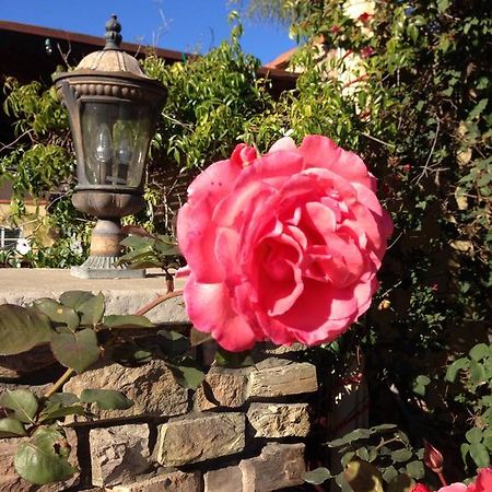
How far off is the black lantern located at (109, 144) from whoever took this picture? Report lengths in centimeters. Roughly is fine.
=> 172 cm from the camera.
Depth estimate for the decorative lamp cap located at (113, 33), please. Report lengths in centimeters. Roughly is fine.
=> Estimated at 179 cm.
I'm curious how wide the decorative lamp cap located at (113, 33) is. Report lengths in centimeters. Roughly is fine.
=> The decorative lamp cap located at (113, 33): about 3 cm.
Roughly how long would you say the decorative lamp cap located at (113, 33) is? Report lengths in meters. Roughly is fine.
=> Roughly 0.06 m.
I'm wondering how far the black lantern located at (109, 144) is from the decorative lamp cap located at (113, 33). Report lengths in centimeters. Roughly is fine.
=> Somewhere around 23 cm.
